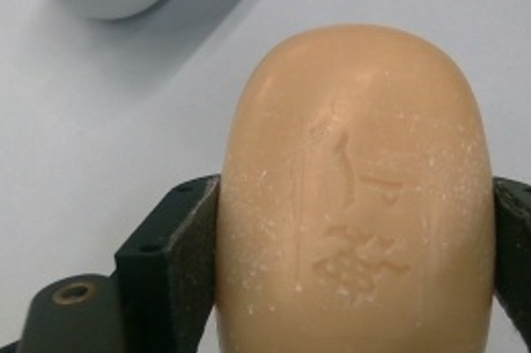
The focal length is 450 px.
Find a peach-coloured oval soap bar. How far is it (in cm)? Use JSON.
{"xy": [356, 219], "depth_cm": 7.7}
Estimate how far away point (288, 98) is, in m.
0.08
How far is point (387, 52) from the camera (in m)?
0.09
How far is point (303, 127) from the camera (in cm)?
8.1
